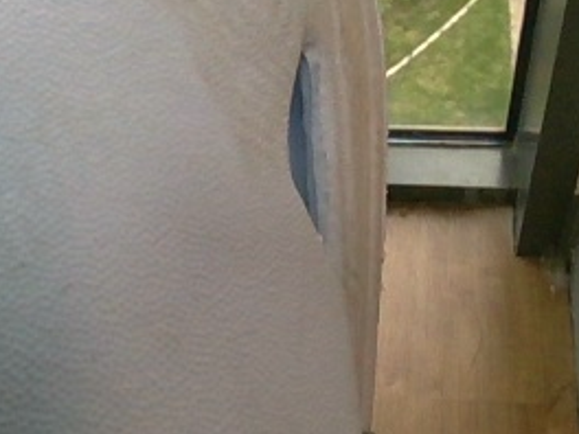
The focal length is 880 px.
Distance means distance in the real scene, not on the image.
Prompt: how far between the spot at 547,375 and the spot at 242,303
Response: Around 87.3 centimetres

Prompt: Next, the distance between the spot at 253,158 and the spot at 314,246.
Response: Around 1.1 centimetres

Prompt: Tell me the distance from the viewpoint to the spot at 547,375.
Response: Around 88.5 centimetres

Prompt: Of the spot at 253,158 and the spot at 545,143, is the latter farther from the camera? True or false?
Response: True

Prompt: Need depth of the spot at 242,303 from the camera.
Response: Around 6.7 centimetres

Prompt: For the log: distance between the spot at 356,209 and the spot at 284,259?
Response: Around 2.2 centimetres

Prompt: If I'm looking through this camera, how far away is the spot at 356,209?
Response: Around 9.2 centimetres

